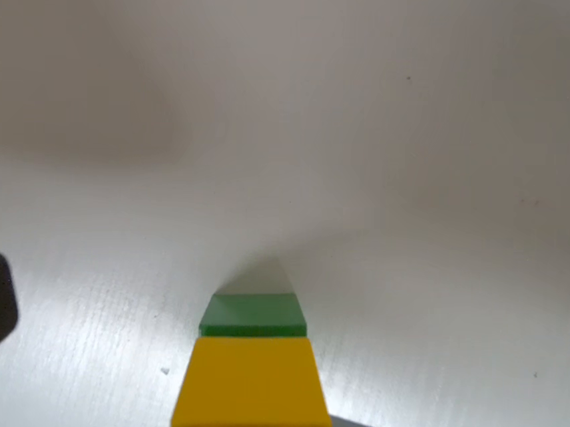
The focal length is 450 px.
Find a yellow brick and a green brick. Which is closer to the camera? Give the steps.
Yellow brick: pixel (252, 418), depth ≈ 8.6 cm
Green brick: pixel (238, 316), depth ≈ 14.8 cm
Compare the depths: 8.6 < 14.8
Closer: yellow brick
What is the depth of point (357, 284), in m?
0.167
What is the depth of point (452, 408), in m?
0.169
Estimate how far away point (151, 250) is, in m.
0.166
